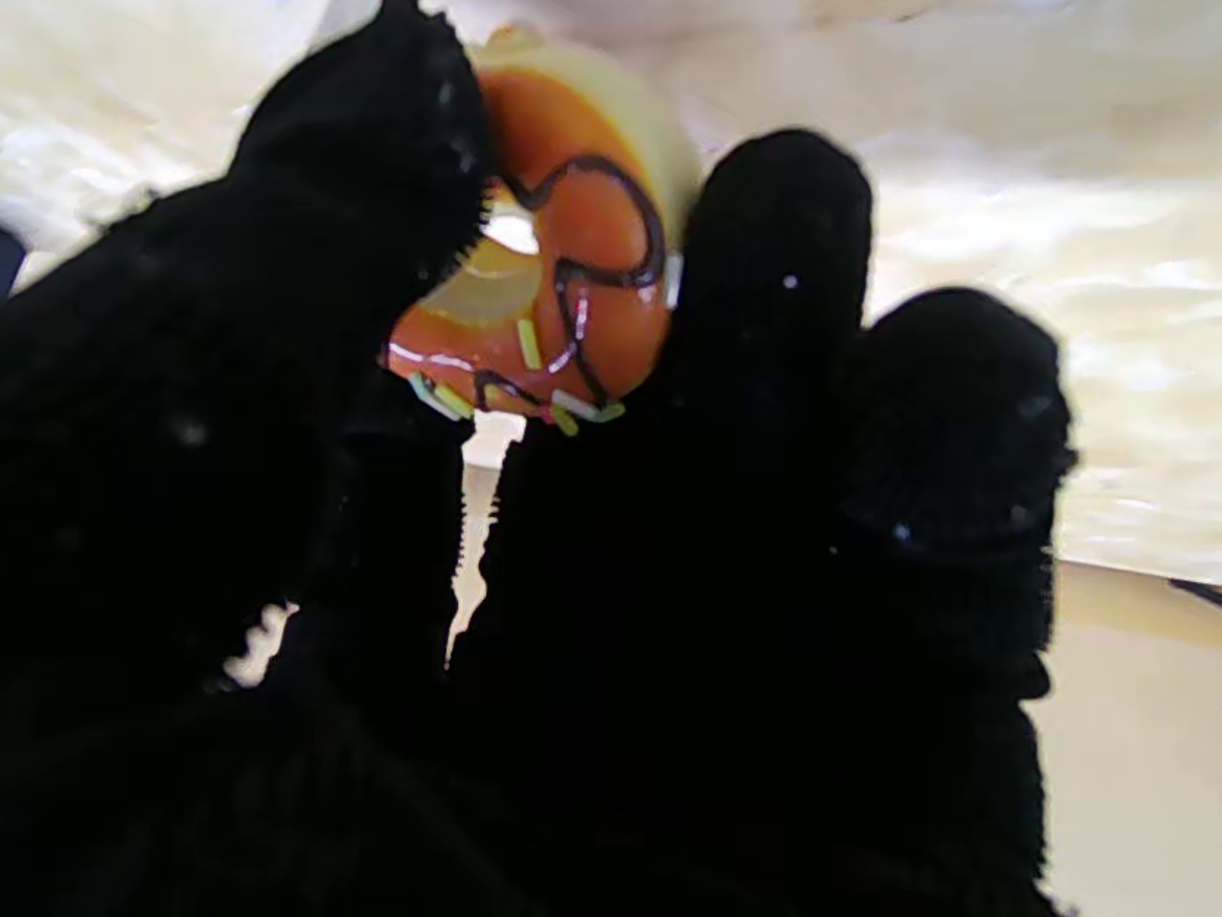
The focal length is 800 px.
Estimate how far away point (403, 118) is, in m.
0.088
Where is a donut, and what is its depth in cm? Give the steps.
Pixel: (532, 338)
Edge pixels: (507, 411), (606, 56)
Apparent span = √((606 - 507)² + (411 - 56)²) = 369 px
Physical span ≈ 5.2 cm
Distance from the camera = focal length · physical span / apparent span = 800 · 5.2 / 369 = 11.3 cm
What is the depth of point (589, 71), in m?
0.104
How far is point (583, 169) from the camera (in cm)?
10.4
